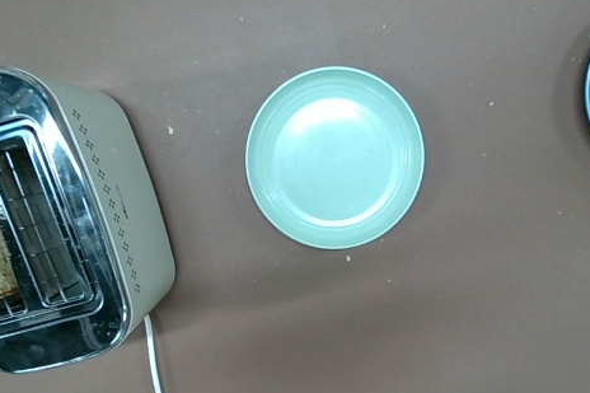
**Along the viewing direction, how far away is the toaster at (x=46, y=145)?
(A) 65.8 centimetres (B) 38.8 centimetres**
B

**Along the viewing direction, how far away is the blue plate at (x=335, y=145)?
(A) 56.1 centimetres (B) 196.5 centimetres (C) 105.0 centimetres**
A

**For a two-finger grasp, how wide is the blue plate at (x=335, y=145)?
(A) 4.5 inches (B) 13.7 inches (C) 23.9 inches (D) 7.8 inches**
D

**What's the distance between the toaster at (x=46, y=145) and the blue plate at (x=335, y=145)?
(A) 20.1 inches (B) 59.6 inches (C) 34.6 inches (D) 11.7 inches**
D

